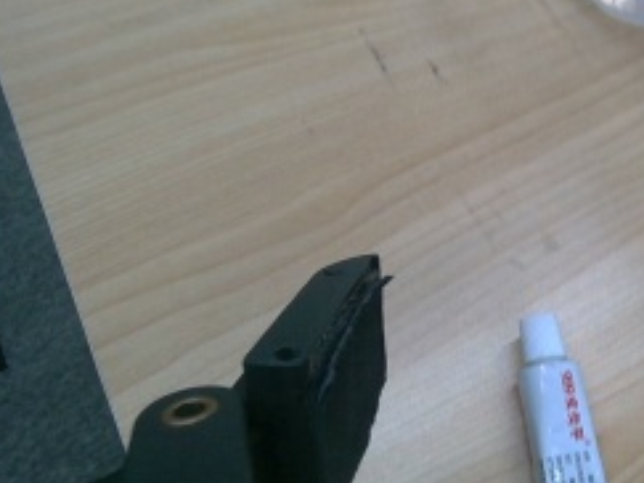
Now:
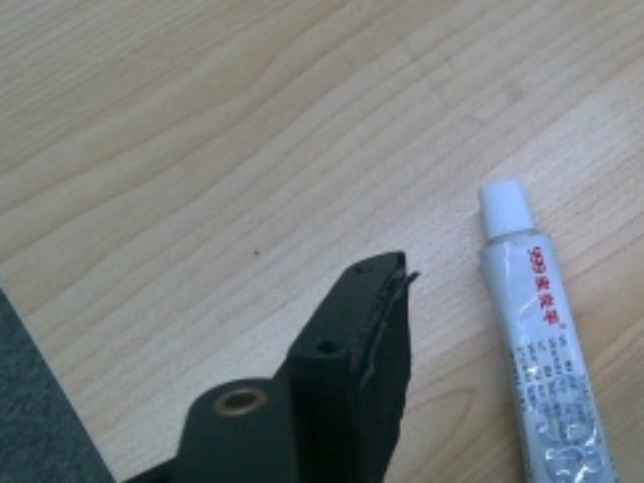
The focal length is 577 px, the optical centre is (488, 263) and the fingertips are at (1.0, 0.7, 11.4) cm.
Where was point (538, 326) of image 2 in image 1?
[566, 440]
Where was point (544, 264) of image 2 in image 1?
[574, 386]
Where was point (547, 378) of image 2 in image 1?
out of view
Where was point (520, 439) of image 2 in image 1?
out of view
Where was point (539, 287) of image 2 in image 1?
[568, 406]
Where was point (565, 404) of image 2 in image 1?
out of view
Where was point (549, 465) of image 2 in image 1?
out of view
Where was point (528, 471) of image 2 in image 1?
out of view
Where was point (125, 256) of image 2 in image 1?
[209, 349]
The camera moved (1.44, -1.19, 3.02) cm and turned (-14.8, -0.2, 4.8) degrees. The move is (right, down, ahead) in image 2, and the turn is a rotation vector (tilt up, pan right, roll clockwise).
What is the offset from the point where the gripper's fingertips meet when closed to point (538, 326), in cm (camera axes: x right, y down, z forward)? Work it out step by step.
Same point in image 1: (566, 440)
Lens distortion: small
Corrected for the turn = (566, 440) rotated by (14.8, 0.2, -4.8) degrees = (573, 279)
Disparity in y = 279 − 326 = -47 px
Pixels from centre = 279 − 263 = 16 px
Depth = (focal length × move down − pixels from centre × move ahead) ÷ disparity = (577 × (-1.19) − 16 × 3.02) ÷ (-47) = (-686.63 − 48.32) ÷ (-47) = -734.95 ÷ (-47) = 15.6 cm
Right of the camera = (x − centre x) × depth ÷ focal length = (538 − 488) × 15.6 ÷ 577 = 1.4 cm
Down from the camera = (y − centre y) × depth ÷ focal length = (326 − 263) × 15.6 ÷ 577 = 1.7 cm
Offset = (right, down, depth) − fingertips = (1.4, 1.7, 15.6) − (1.0, 0.7, 11.4) = (0.4, 1.0, 4.2) cm
Between the fingers? no
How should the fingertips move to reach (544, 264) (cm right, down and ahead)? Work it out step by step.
Same point in image 1: (574, 386)
Lens distortion: small
Corrected for the turn = (574, 386) rotated by (14.8, 0.2, -4.8) degrees = (578, 228)
Disparity in y = 228 − 264 = -36 px
Pixels from centre = 228 − 263 = -35 px
Depth = (focal length × move down − pixels from centre × move ahead) ÷ disparity = (577 × (-1.19) − (-35) × 3.02) ÷ (-36) = (-686.63 − (-105.7)) ÷ (-36) = -580.93 ÷ (-36) = 16.1 cm
Right of the camera = (x − centre x) × depth ÷ focal length = (544 − 488) × 16.1 ÷ 577 = 1.6 cm
Down from the camera = (y − centre y) × depth ÷ focal length = (264 − 263) × 16.1 ÷ 577 = 0.0 cm
Offset = (right, down, depth) − fingertips = (1.6, 0.0, 16.1) − (1.0, 0.7, 11.4) = (0.6, -0.7, 4.7) cm
Between the fingers? no
